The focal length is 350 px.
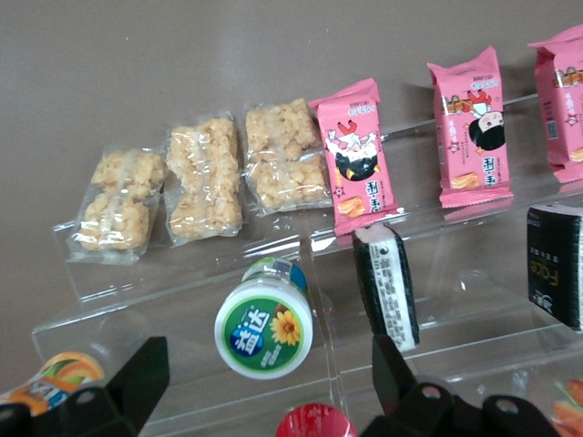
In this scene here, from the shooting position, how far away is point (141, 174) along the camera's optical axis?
0.322 m

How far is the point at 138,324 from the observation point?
36.6 cm

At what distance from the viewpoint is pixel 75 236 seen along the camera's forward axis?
1.013 ft

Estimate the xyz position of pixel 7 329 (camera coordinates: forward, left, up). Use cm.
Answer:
(37.7, 31.2, -11.9)

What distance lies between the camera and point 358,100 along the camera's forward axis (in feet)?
0.922

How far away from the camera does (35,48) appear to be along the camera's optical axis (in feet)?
1.144

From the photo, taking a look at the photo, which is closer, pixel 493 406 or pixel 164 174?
pixel 493 406

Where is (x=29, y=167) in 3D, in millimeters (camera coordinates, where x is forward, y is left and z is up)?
(360, 276, 53)

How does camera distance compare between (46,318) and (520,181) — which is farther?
(46,318)

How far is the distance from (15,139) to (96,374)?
256mm

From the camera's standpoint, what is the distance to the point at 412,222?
0.351m

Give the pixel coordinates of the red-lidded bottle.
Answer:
(314, 422)

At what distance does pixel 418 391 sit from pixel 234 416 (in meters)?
0.333

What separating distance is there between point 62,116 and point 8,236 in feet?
0.460

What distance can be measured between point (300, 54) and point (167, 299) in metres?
0.282

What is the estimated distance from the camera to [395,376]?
0.349 ft

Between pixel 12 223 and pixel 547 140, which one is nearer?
pixel 547 140

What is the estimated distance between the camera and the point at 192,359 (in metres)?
0.367
